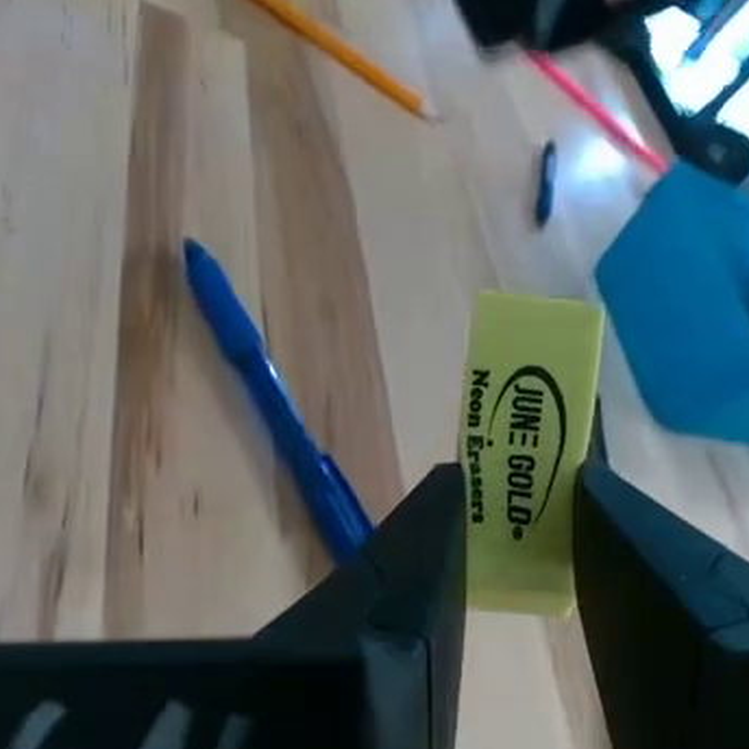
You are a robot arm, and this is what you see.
Would the centre of the photo get closer to the yellow eraser if the yellow eraser were nudged slightly rightward? no
If you guide a person sharing the camera's view toward the yellow eraser by clock directions, with 12 straight ahead, is it closer to 9 o'clock or 3 o'clock? 3 o'clock
